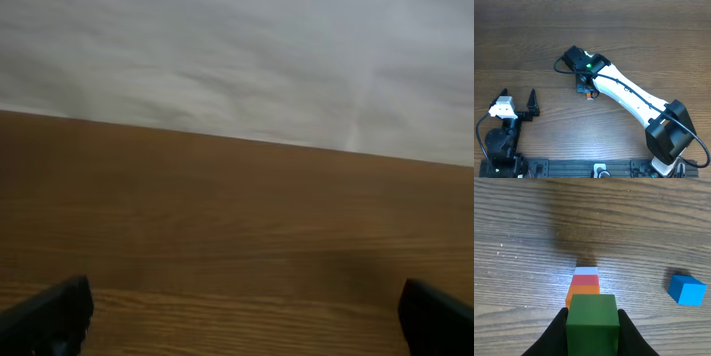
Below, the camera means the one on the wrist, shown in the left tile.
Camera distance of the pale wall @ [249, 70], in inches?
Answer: 22.8 in
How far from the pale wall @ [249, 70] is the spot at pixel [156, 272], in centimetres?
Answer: 40.2 cm
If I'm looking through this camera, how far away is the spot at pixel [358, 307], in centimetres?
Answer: 31.5 cm
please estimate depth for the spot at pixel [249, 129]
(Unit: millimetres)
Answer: 635 mm
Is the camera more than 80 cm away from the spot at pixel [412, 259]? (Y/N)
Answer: N
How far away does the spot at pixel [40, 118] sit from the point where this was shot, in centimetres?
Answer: 59.9 cm
